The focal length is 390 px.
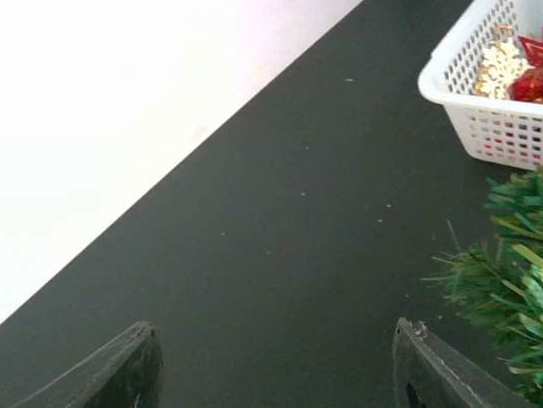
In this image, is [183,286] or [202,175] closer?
[183,286]

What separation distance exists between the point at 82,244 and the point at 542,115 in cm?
55.2

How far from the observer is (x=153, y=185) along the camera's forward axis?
23.41 inches

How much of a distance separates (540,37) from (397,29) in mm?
230

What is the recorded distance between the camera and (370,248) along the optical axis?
38.4 cm

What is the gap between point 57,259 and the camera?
0.54 m

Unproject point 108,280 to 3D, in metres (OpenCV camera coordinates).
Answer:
(-0.204, 0.095, 0.492)

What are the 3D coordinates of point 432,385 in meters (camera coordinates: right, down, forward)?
(0.030, 0.034, 0.072)

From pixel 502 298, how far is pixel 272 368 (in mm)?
242

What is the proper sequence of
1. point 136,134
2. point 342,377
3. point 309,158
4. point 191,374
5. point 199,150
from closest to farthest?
1. point 342,377
2. point 191,374
3. point 309,158
4. point 136,134
5. point 199,150

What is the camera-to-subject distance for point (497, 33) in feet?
1.39

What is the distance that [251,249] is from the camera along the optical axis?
17.30 inches

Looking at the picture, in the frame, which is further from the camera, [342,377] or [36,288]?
[36,288]

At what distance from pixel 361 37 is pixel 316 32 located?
86 millimetres

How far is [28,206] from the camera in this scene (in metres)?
0.49

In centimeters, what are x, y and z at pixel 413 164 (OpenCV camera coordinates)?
(15.8, -4.3, 43.5)

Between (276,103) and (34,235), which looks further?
(276,103)

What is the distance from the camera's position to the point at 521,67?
0.42 m

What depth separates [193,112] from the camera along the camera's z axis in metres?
0.60

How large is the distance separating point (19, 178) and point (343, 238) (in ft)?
1.27

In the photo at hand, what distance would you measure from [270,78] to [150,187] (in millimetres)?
272

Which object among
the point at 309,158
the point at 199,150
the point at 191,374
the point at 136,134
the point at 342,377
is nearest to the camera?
the point at 342,377

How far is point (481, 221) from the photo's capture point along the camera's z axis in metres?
0.36
